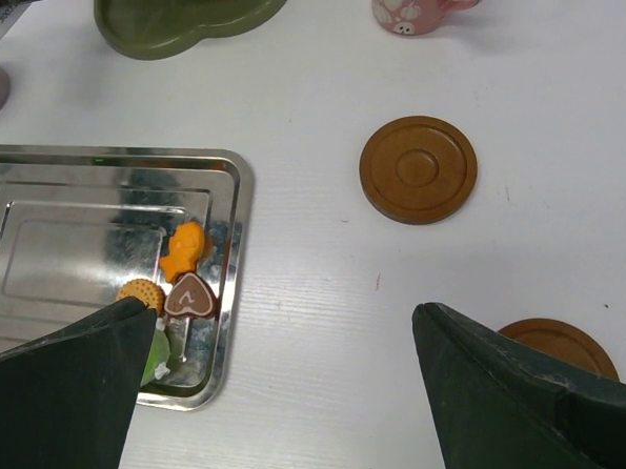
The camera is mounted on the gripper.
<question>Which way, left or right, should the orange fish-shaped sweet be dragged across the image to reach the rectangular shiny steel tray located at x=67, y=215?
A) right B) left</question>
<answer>B) left</answer>
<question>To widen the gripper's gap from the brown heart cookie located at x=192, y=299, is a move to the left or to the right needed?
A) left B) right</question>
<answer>B) right</answer>
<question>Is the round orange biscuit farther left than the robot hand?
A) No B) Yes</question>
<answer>B) Yes</answer>
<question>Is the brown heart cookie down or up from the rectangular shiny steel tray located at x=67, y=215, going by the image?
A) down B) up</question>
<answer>A) down</answer>
